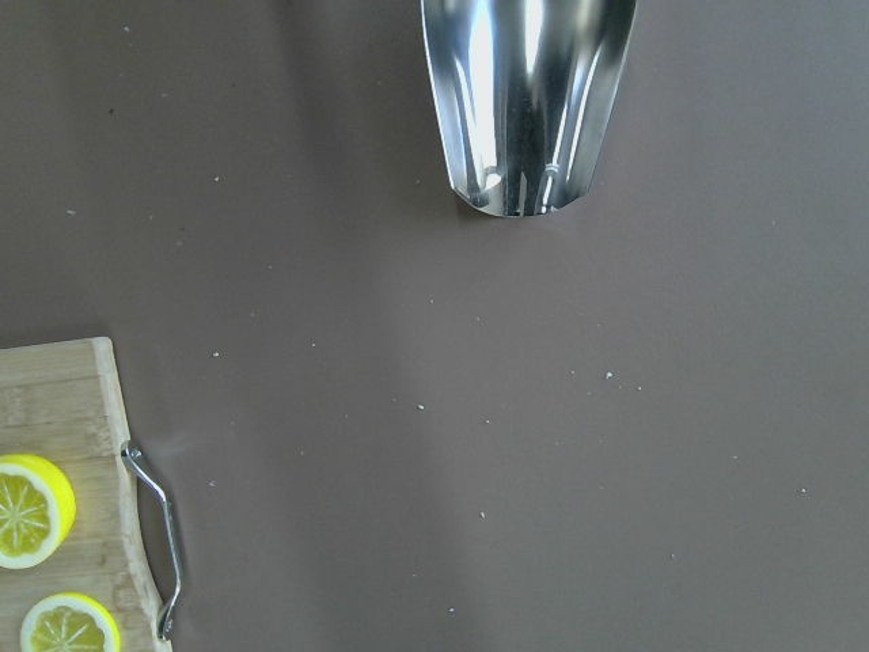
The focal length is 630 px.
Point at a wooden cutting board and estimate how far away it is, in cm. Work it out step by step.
Position in the image: (61, 404)
Endpoints: (85, 340), (85, 592)
Span in pixels = 592 - 340 = 252 px
Physical span ≈ 14.4 cm
Depth = focal length × physical span / span in pixels = 630 × 14.4 / 252 = 36.0 cm
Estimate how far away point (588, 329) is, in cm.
33.4
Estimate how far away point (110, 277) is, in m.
0.351
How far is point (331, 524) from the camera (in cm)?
35.7
